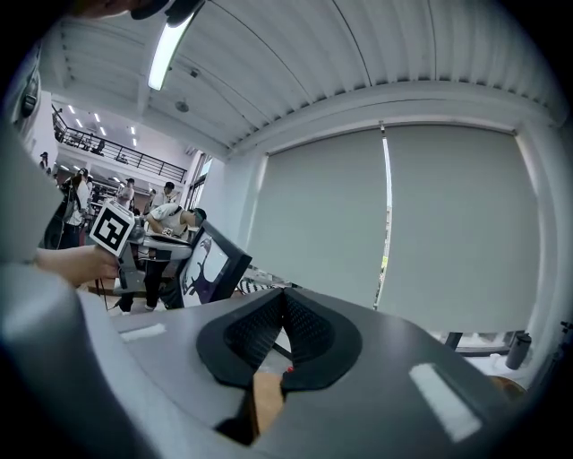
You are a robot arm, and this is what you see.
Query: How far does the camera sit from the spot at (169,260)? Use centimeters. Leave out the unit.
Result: 21.1
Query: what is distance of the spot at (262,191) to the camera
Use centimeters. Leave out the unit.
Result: 203.7
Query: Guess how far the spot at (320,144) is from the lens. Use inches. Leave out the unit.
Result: 60.4
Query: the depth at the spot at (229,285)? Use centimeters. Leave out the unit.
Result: 14.2
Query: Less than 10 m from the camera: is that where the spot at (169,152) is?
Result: yes
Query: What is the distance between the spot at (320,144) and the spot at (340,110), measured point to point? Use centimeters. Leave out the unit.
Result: 47.6
